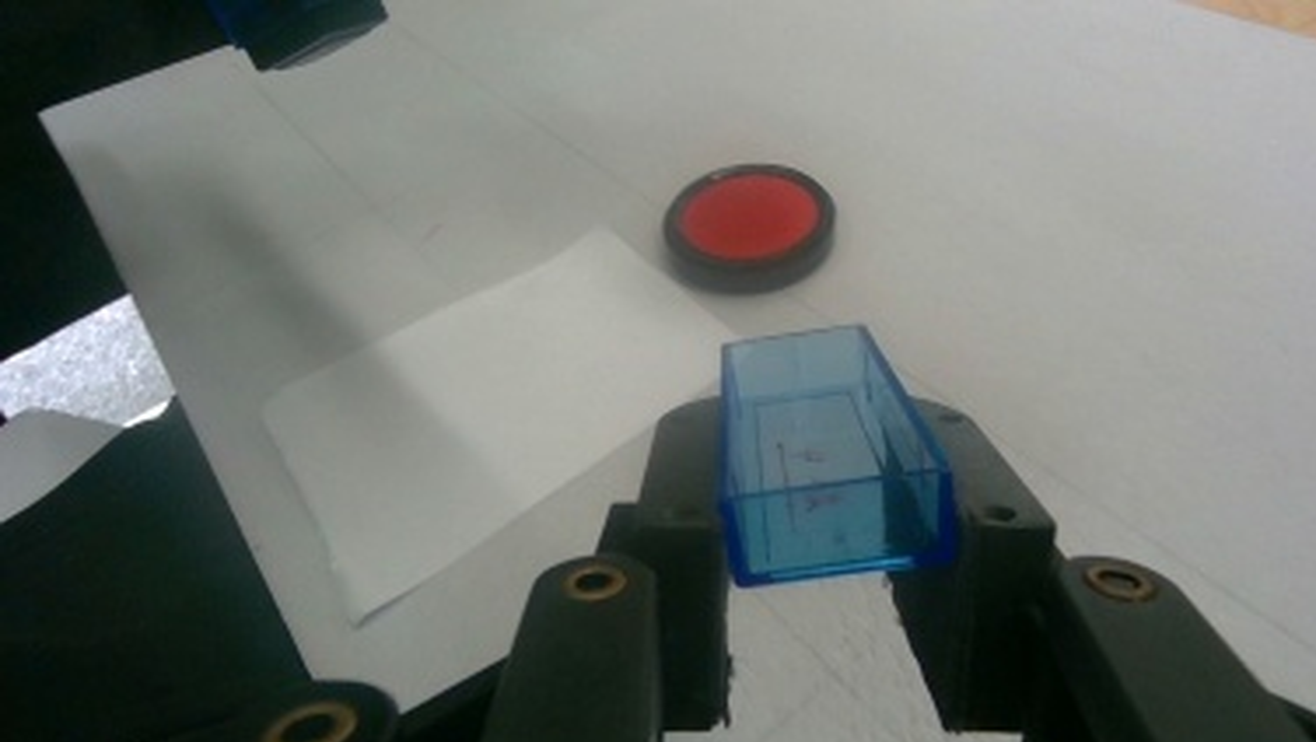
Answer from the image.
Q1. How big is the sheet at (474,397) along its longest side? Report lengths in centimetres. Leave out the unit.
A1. 15.0

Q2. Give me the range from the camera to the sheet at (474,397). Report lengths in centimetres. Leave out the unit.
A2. 27.4

